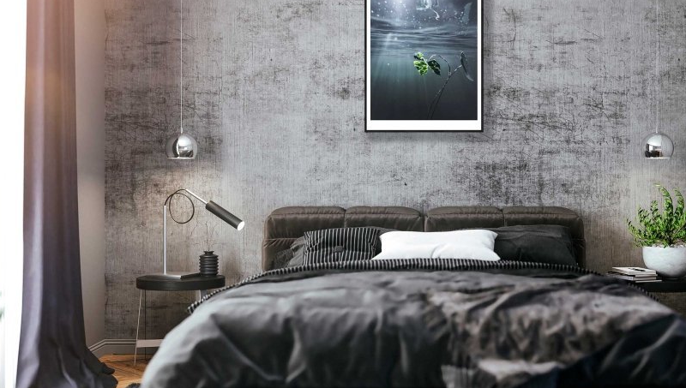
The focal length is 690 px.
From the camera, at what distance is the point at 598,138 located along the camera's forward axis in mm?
4404

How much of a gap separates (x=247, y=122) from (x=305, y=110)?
386 mm

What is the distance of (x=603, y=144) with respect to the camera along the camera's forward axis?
4.40 meters

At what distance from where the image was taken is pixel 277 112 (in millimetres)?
4590

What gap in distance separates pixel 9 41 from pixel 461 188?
8.65 ft

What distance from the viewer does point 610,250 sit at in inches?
173

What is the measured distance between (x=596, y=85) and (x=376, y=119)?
145 cm

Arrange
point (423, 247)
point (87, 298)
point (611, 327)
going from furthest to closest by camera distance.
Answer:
1. point (87, 298)
2. point (423, 247)
3. point (611, 327)

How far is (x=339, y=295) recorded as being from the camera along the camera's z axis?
8.52 feet

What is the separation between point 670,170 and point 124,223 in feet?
11.7

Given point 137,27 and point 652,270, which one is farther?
point 137,27

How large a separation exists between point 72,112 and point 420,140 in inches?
80.7

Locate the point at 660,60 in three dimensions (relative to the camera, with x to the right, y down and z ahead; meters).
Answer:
(2.07, -0.87, 4.38)

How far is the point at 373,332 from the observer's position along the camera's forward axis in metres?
2.39

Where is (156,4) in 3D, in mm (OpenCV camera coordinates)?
(-1198, -1225, 4678)

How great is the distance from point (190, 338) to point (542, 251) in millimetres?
2127

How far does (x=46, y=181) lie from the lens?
11.5 ft

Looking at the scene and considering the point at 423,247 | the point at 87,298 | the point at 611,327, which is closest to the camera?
the point at 611,327

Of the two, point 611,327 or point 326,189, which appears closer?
point 611,327

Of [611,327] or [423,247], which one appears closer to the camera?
[611,327]

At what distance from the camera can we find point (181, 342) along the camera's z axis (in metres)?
2.45

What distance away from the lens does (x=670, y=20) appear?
439 centimetres

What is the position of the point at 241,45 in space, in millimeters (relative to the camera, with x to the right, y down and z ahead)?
(-651, -960, 4622)
